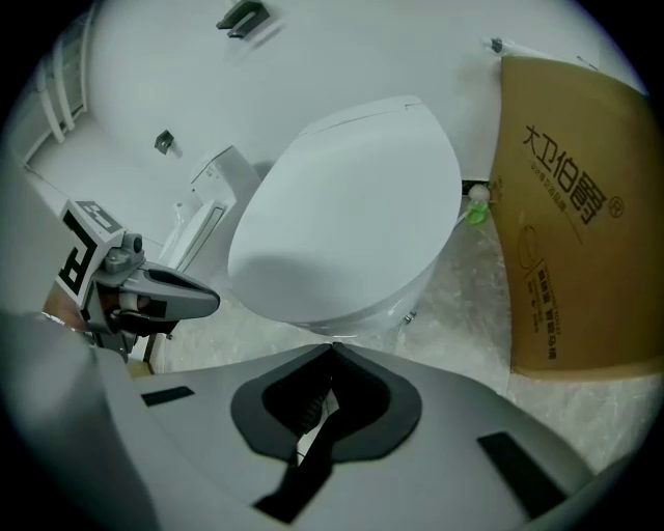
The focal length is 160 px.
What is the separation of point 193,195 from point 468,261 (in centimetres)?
217.7

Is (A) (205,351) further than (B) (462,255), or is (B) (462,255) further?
(A) (205,351)

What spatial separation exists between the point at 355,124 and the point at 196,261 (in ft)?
2.507

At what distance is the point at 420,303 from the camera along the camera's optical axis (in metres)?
0.487

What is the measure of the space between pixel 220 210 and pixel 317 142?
59.4 centimetres

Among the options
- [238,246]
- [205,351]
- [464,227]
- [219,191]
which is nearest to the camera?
[238,246]

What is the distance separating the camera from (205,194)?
0.715 metres

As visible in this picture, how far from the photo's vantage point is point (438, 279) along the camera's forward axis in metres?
0.498

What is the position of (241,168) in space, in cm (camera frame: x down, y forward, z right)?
(-51.1, 64.9, -46.6)

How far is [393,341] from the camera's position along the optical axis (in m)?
0.466

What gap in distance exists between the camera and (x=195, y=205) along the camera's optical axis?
3.877 ft

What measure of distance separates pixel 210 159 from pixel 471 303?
1.208 m

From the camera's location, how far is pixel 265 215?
0.771 feet

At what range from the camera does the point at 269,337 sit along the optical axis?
0.658 m

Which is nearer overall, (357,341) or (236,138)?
(357,341)

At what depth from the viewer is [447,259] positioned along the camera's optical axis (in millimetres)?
514

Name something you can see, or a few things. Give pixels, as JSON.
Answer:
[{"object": "toilet lid", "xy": [348, 213]}, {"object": "white wall", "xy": [341, 52]}, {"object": "cardboard box", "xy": [576, 206]}]

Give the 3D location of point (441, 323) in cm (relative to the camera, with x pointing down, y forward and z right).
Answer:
(17.1, 43.1, 34.5)
